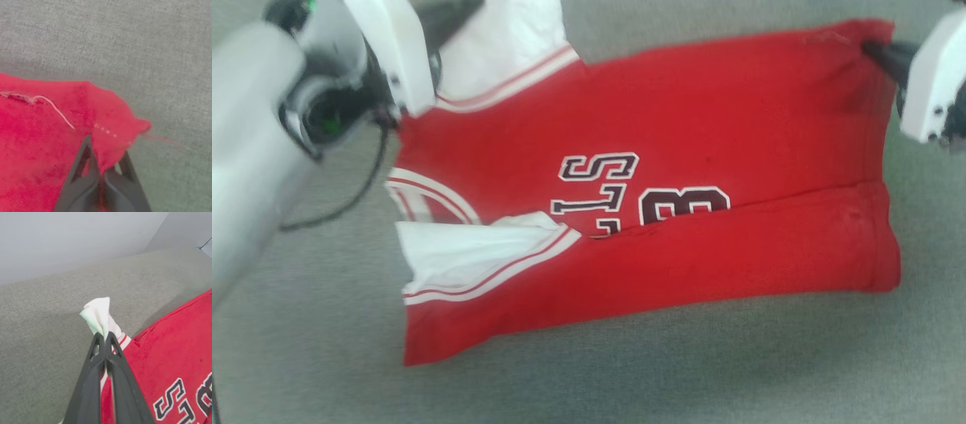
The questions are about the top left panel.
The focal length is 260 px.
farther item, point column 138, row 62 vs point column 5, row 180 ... Point column 138, row 62
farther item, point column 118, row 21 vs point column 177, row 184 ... Point column 118, row 21
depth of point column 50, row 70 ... 19.5 cm
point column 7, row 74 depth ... 19.4 cm
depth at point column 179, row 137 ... 18.1 cm
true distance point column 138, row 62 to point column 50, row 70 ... 6.6 cm
